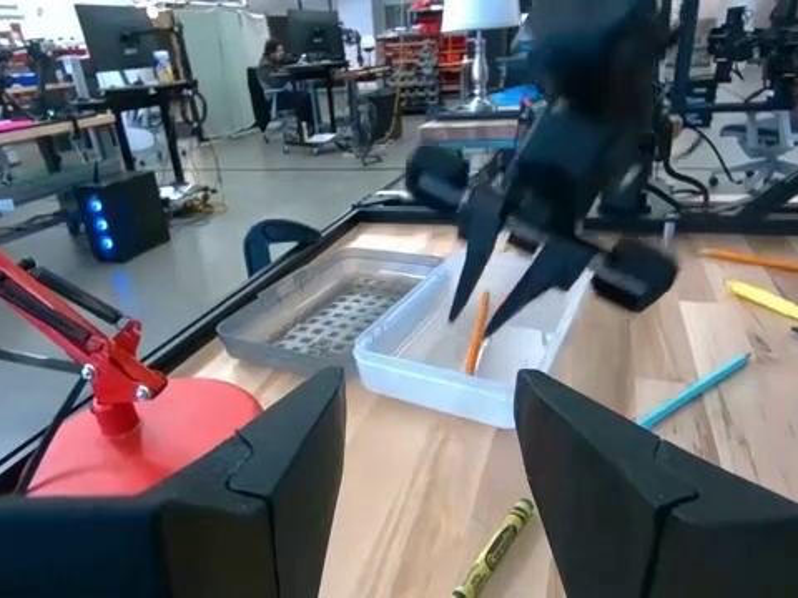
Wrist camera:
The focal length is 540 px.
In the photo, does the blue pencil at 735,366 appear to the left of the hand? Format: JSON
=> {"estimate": false}
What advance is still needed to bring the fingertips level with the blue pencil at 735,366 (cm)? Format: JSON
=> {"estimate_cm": 26.0}
